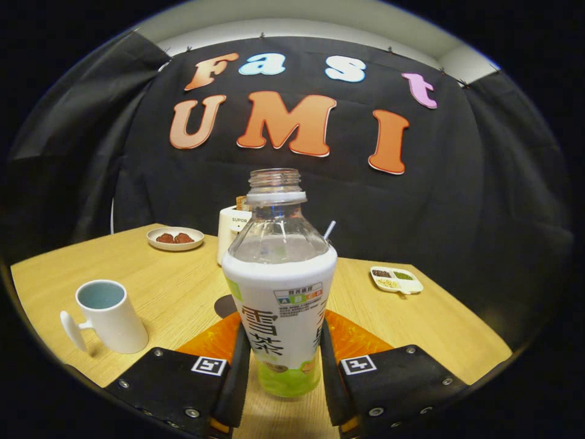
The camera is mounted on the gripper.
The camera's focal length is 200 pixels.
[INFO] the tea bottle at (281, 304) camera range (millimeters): 81
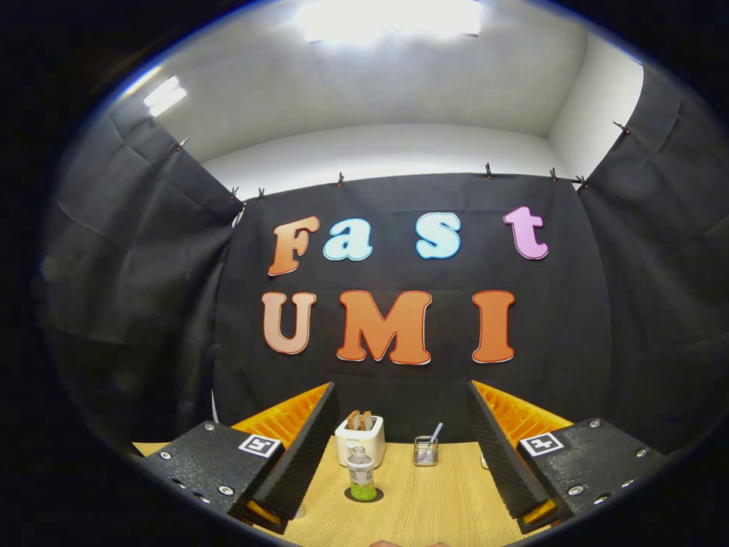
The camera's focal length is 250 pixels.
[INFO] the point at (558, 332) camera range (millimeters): 648
